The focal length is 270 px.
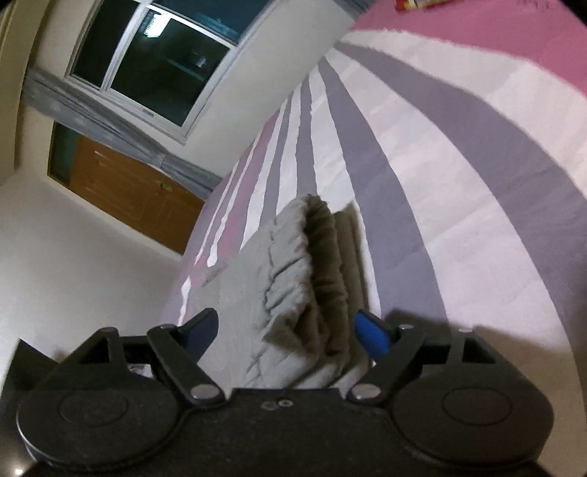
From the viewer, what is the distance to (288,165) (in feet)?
1.60

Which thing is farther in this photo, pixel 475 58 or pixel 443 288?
pixel 475 58

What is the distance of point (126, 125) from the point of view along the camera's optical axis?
1660 mm

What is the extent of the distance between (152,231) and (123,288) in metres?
0.62

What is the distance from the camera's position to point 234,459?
3.7cm

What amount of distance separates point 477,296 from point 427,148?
138mm

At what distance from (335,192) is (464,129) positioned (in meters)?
0.16

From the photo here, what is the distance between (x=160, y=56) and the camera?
1.46m

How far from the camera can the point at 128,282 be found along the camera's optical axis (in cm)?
211.7

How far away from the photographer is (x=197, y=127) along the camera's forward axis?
5.894 feet

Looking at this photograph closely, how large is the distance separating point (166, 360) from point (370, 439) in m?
0.06

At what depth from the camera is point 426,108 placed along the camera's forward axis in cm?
21.7

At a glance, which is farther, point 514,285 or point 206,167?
point 206,167

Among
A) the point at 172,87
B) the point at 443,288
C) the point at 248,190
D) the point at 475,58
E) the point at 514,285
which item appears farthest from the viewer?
the point at 172,87

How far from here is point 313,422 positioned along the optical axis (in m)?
0.05

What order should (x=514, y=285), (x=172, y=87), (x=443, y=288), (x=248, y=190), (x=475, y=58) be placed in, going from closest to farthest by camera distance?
(x=514, y=285), (x=443, y=288), (x=475, y=58), (x=248, y=190), (x=172, y=87)

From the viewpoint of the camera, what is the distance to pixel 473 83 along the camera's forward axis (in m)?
0.17

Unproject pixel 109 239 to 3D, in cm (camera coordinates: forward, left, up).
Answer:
(217.7, 174.8, 10.7)

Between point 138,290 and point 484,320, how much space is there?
253.7cm

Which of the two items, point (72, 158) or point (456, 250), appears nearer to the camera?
point (456, 250)

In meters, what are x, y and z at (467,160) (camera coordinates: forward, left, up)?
(0.155, -0.126, 0.064)

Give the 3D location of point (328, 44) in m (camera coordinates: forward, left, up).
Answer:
(1.378, -0.243, 1.337)

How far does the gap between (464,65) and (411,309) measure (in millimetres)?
257
